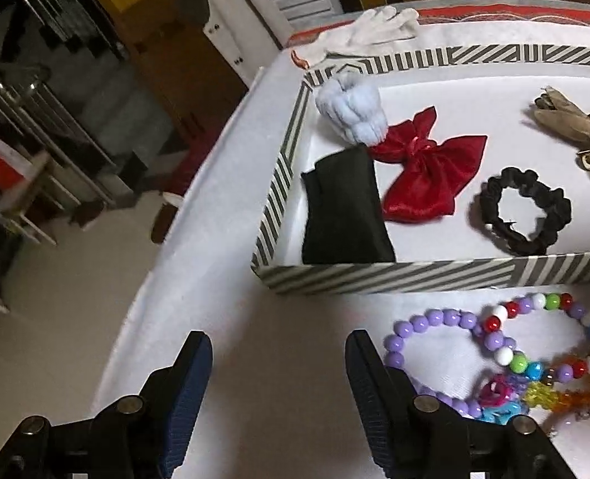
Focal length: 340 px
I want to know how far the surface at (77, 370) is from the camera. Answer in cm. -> Close to 132.0 centimetres.
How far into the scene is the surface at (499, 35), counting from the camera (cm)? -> Depth: 31.7 centimetres.
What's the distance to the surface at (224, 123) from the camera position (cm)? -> Maybe 108.7 centimetres.
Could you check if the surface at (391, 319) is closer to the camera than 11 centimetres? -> nope
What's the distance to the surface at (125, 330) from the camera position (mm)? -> Estimated at 270 millimetres.
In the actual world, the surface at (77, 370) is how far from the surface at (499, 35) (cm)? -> Close to 186.5 centimetres.
